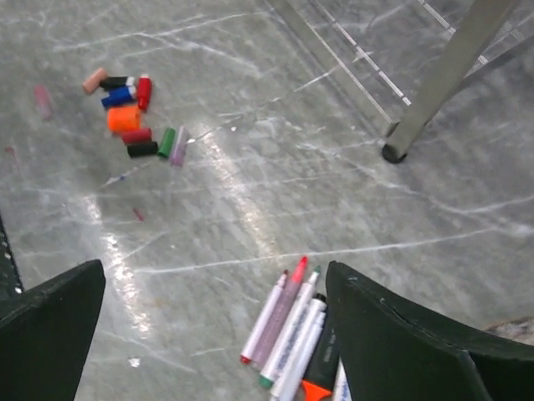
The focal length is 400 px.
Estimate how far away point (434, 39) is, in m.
0.42
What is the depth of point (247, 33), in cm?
44.4
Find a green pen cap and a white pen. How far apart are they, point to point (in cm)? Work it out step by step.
Green pen cap: at (169, 134), depth ≈ 40.1 cm
White pen: at (246, 354), depth ≈ 32.8 cm
Offset across the image ≈ 21.2 cm
Depth offset = 40.1 − 32.8 = 7.3 cm
Distance = √(offset across the image² + depth offset²) = √(21.2² + 7.3²) = 22.4 cm
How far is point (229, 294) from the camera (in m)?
0.35
